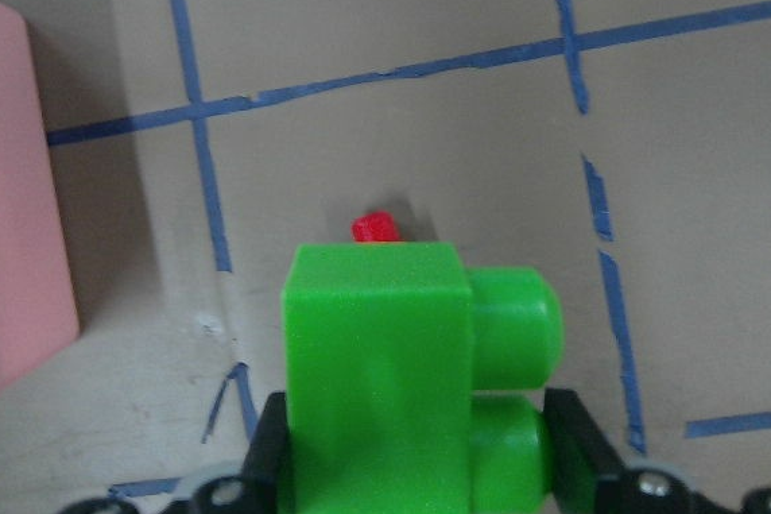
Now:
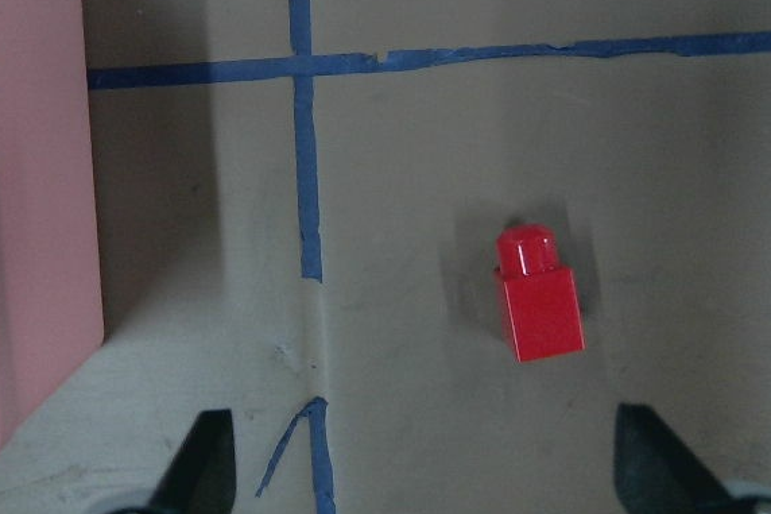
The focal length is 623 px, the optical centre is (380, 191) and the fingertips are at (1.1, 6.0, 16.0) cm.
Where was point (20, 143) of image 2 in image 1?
out of view
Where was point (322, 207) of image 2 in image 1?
[224, 215]
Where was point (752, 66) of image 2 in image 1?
[537, 68]
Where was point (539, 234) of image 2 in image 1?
[378, 218]
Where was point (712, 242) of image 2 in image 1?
[527, 210]
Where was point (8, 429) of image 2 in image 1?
out of view
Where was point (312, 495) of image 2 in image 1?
[245, 440]
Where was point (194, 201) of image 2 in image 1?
[132, 221]
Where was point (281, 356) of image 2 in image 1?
[209, 333]
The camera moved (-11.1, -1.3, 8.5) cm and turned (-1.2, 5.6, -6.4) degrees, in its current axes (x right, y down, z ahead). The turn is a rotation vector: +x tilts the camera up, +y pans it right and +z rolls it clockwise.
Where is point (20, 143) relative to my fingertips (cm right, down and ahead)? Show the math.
In image 1: out of view, so can't triangulate
Estimated depth ~ 23.8 cm
Right of the camera = (x - centre x) * depth / focal length = (20 - 380) * 23.8 / 623 = -13.8 cm
Down from the camera = (y - centre y) * depth / focal length = (143 - 191) * 23.8 / 623 = -1.8 cm
Offset = (right, down, depth) - fingertips = (-13.8, -1.8, 23.8) - (1.1, 6.0, 16.0) = (-14.9, -7.8, 7.8) cm
Between the fingers? no
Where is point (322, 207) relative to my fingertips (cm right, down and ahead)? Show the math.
In image 1: (224, 215)
Lens distortion: small
Without the rotation = (224, 215) rotated by (1.2, -5.6, 6.4) degrees = (157, 181)
Disparity in x = 157 - 322 = -165 px
Pixels from centre = 157 - 380 = -223 px
Depth = (focal length * move right - pixels from centre * move ahead) / disparity = (623 * (-11.1) - (-223) * 8.5) / (-165) = (-6915.3 - (-1895.5)) / (-165) = -5019.8 / (-165) = 30.4 cm
Right of the camera = (x - centre x) * depth / focal length = (322 - 380) * 30.4 / 623 = -2.8 cm
Down from the camera = (y - centre y) * depth / focal length = (207 - 191) * 30.4 / 623 = 0.8 cm
Offset = (right, down, depth) - fingertips = (-2.8, 0.8, 30.4) - (1.1, 6.0, 16.0) = (-3.9, -5.2, 14.4) cm
Between the fingers? no
